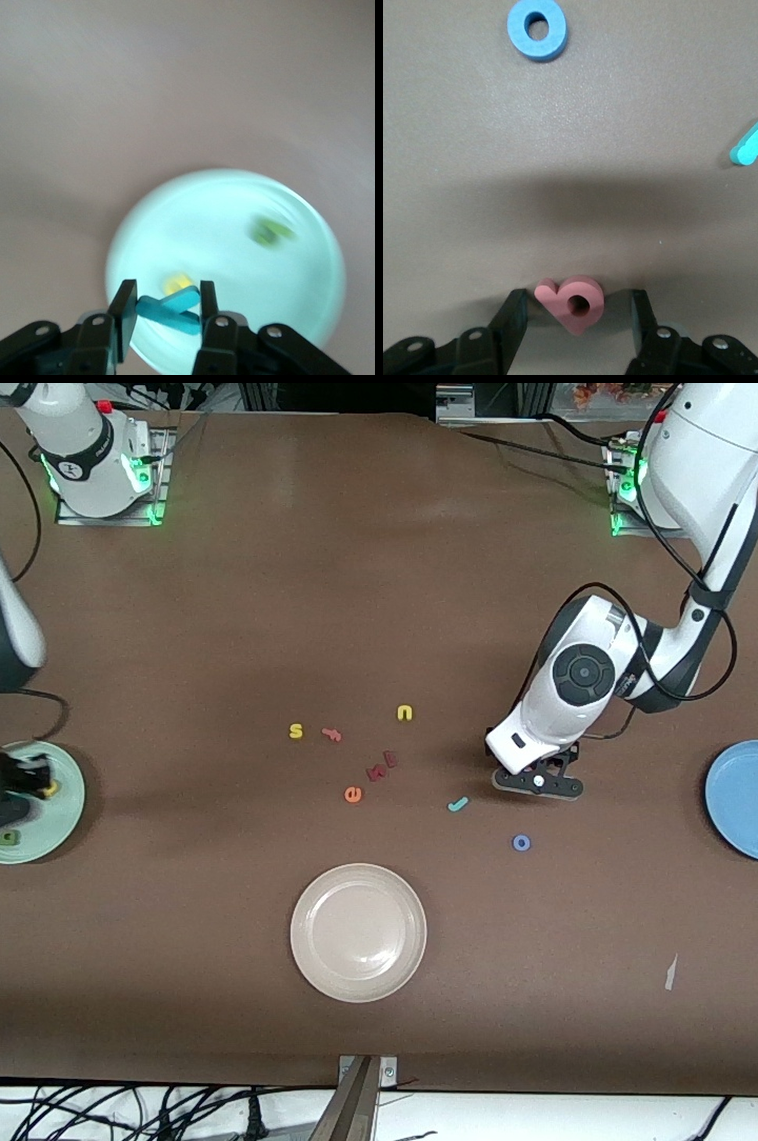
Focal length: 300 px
### need to line up on the salmon-red letter @ (571, 301), how much each way
left: 0.2 centimeters, up: 0.8 centimeters

